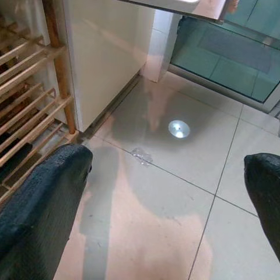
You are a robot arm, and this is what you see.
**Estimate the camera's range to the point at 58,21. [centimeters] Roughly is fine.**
Approximately 56 cm.

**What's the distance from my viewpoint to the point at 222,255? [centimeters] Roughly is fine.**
It's roughly 78 cm from the lens.

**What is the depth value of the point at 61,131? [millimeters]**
Roughly 893 mm from the viewpoint.

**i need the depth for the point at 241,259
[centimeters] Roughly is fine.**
That's 77 cm.

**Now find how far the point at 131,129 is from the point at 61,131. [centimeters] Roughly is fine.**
Roughly 29 cm.

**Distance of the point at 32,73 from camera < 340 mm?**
no

